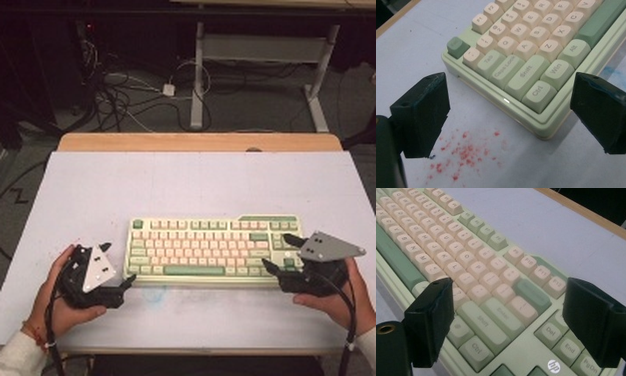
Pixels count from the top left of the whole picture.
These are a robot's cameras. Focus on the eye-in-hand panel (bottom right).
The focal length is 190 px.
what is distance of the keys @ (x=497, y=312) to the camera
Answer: 16 cm
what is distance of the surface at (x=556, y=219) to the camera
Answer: 37 cm
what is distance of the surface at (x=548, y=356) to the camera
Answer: 15 cm
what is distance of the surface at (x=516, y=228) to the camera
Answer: 32 cm
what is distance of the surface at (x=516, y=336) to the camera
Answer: 16 cm
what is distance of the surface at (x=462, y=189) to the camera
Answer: 38 cm
